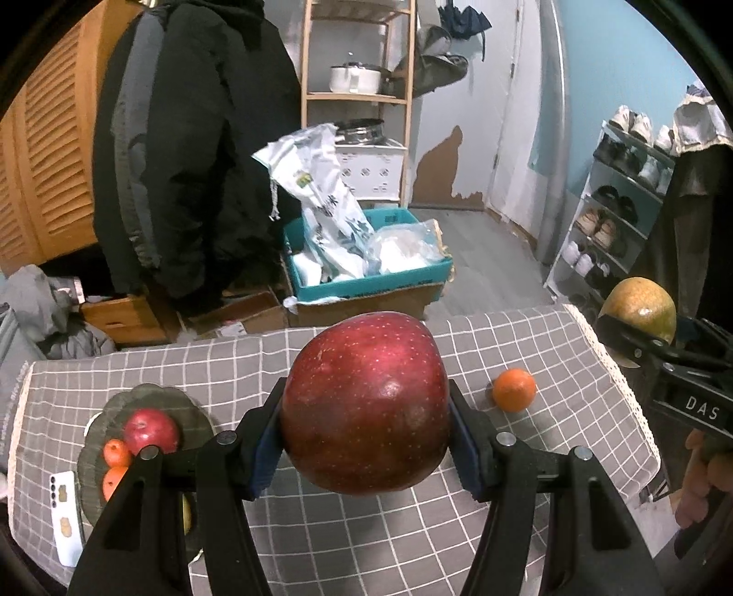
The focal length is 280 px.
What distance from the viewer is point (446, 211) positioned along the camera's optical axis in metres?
1.741

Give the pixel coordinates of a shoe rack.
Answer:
(619, 220)

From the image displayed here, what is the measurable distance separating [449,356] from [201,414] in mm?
346

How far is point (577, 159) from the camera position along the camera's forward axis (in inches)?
39.60

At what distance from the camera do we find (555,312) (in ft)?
1.504

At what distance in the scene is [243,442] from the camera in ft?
0.229

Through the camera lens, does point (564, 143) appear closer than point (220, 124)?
No

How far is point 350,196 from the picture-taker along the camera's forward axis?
666mm

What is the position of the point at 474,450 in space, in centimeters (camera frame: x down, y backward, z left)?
(4.0, -6.8, -3.1)

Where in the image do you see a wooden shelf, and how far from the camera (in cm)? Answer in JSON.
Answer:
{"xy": [358, 96], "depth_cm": 59.2}

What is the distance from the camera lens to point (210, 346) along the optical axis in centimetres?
36.4

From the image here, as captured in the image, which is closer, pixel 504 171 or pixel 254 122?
pixel 254 122

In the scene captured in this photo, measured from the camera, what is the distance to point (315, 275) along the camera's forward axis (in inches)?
23.60

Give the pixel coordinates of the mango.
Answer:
[639, 307]

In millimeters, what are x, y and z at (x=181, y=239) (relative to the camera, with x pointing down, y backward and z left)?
(-140, -465, 368)

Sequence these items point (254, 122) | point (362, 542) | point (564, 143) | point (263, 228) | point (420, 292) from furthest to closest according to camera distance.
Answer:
point (564, 143), point (420, 292), point (263, 228), point (254, 122), point (362, 542)

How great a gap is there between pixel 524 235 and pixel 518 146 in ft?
1.965

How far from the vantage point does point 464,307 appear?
1.053 m

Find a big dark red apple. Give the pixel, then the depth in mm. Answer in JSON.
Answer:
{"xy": [367, 404], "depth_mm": 72}

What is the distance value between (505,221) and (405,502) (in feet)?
6.167

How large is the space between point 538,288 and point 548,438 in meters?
1.112

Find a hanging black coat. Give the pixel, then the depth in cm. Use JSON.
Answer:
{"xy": [183, 161], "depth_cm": 38.0}

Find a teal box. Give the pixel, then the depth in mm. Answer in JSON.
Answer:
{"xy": [367, 282], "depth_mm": 557}
